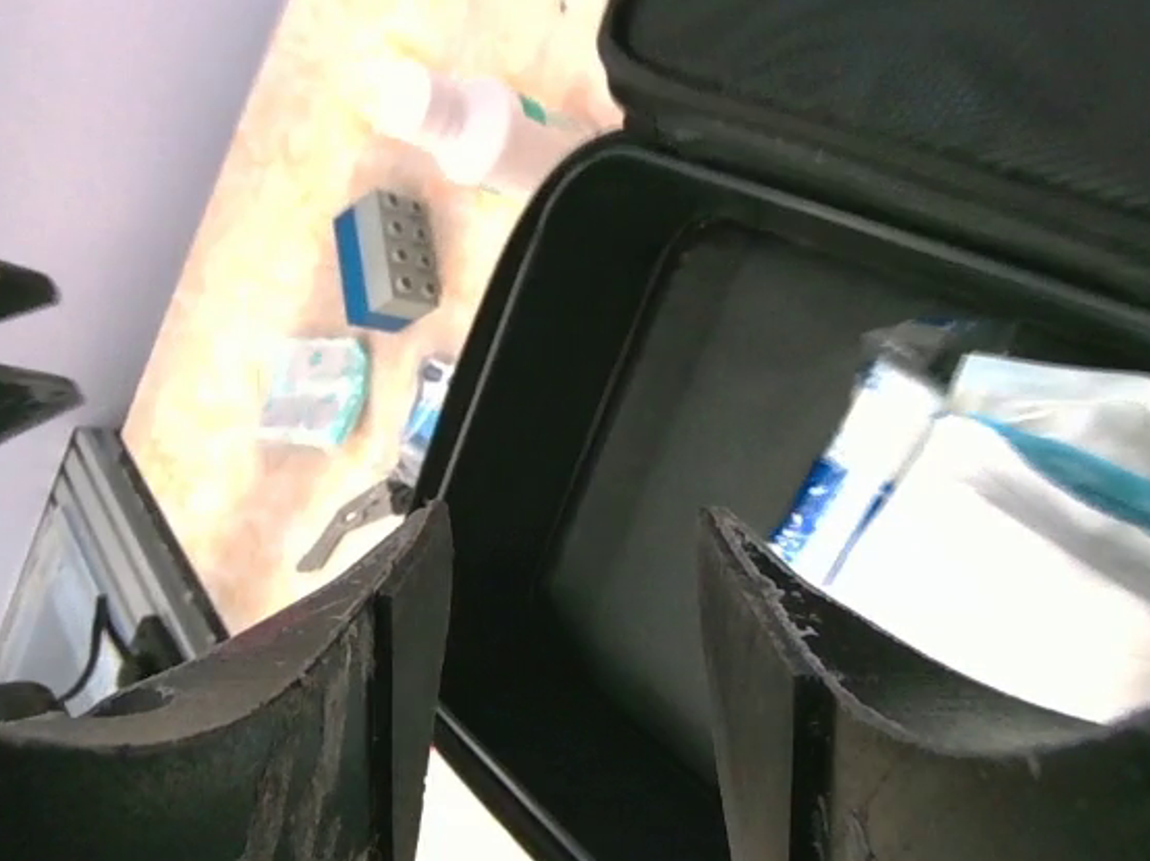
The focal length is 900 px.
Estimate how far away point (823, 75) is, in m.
0.249
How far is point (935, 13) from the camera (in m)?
0.241
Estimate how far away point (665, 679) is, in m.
0.361
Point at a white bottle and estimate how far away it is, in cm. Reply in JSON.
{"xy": [495, 140], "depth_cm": 36.5}
